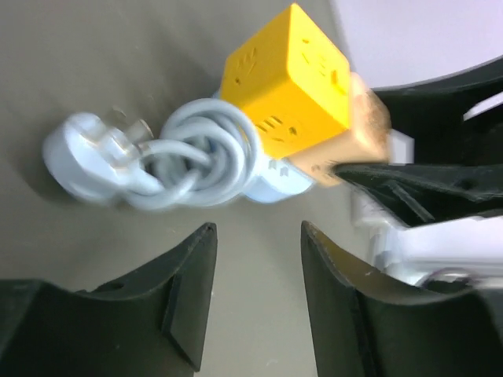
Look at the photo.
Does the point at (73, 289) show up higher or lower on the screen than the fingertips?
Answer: lower
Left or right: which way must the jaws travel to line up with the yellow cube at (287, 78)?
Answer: right
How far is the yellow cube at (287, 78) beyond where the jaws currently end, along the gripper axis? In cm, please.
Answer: 6
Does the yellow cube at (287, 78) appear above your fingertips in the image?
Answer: yes
